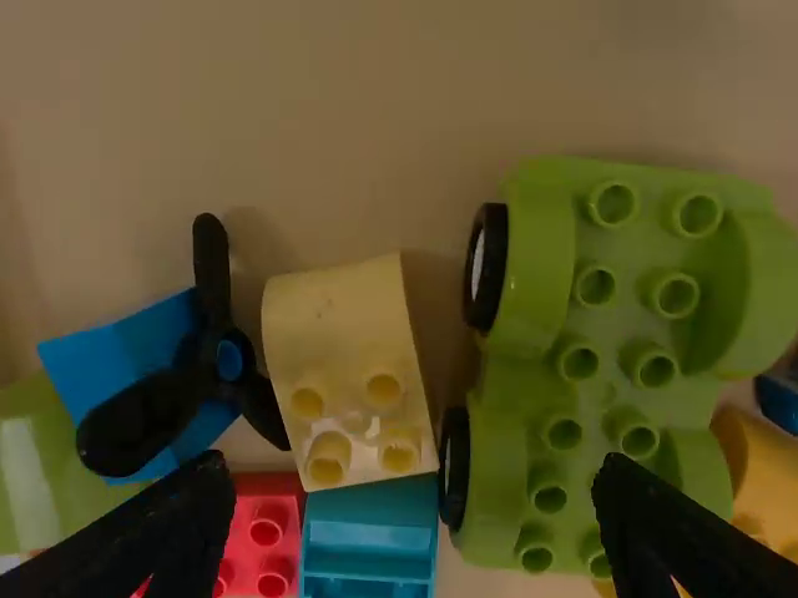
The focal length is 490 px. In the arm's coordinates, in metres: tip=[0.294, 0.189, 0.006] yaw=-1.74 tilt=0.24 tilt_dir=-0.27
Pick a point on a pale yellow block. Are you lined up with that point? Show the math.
Pale yellow block: pixel (342, 360)
Where the gripper would land: (410, 444)
Gap right in the picture ~ -0.015 m
Gap up in the picture ~ 0.020 m
Picture right, in the arm's axes = (cos(yaw), sin(yaw)) = (cos(-1.74), sin(-1.74)) = (-0.168, -0.986)
Picture up, in the arm's axes = (-sin(yaw), cos(yaw)) = (0.986, -0.168)
Move = gap right * picture right + gap up * picture up = -0.015 * (-0.168, -0.986) + 0.020 * (0.986, -0.168) = (0.022, 0.011) m
New position = tip + move = (0.294, 0.189) + (0.022, 0.011) = (0.316, 0.200) m
Length of the move = sqrt(0.022**2 + 0.011**2) = 0.025 m
Lined up (within 0.02 m)? 0.025 >= 0.02, so no
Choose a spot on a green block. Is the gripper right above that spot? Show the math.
Green block: pixel (51, 497)
Where the gripper would land: (410, 444)
Gap right in the picture ~ -0.076 m
Gap up in the picture ~ -0.007 m
Picture right, in the arm's axes = (cos(yaw), sin(yaw)) = (cos(-1.74), sin(-1.74)) = (-0.168, -0.986)
Picture up, in the arm's axes = (-sin(yaw), cos(yaw)) = (0.986, -0.168)
Move = gap right * picture right + gap up * picture up = -0.076 * (-0.168, -0.986) + (-0.007) * (0.986, -0.168) = (0.006, 0.076) m
New position = tip + move = (0.294, 0.189) + (0.006, 0.076) = (0.300, 0.265) m
Length of the move = sqrt(0.006**2 + 0.076**2) = 0.076 m
Lined up (within 0.02 m)? 0.076 >= 0.02, so no
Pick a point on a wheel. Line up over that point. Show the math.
Wheel: pixel (486, 262)
Where the gripper would land: (410, 444)
Gap right in the picture ~ 0.014 m
Gap up in the picture ~ 0.042 m
Picture right, in the arm's axes = (cos(yaw), sin(yaw)) = (cos(-1.74), sin(-1.74)) = (-0.168, -0.986)
Picture up, in the arm's axes = (-sin(yaw), cos(yaw)) = (0.986, -0.168)
Move = gap right * picture right + gap up * picture up = 0.014 * (-0.168, -0.986) + 0.042 * (0.986, -0.168) = (0.039, -0.021) m
New position = tip + move = (0.294, 0.189) + (0.039, -0.021) = (0.333, 0.168) m
Length of the move = sqrt(0.039**2 + (-0.021)**2) = 0.044 m
Already lined up (within 0.02 m)? 0.044 >= 0.02, so no
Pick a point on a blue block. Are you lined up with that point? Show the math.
Blue block: pixel (369, 535)
Where the gripper would land: (410, 444)
Gap right in the picture ~ -0.010 m
Gap up in the picture ~ -0.024 m
Picture right, in the arm's axes = (cos(yaw), sin(yaw)) = (cos(-1.74), sin(-1.74)) = (-0.168, -0.986)
Picture up, in the arm's axes = (-sin(yaw), cos(yaw)) = (0.986, -0.168)
Move = gap right * picture right + gap up * picture up = -0.010 * (-0.168, -0.986) + (-0.024) * (0.986, -0.168) = (-0.022, 0.014) m
New position = tip + move = (0.294, 0.189) + (-0.022, 0.014) = (0.272, 0.203) m
Length of the move = sqrt((-0.022)**2 + 0.014**2) = 0.026 m
Lined up (within 0.02 m)? 0.026 >= 0.02, so no
